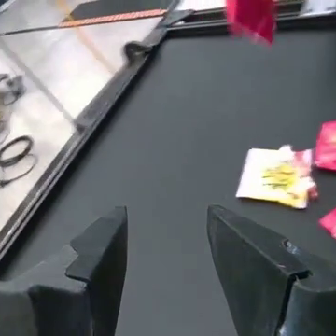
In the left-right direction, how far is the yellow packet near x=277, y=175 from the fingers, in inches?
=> Right by 6.3 in
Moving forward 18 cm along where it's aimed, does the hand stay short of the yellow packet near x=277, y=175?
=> Yes
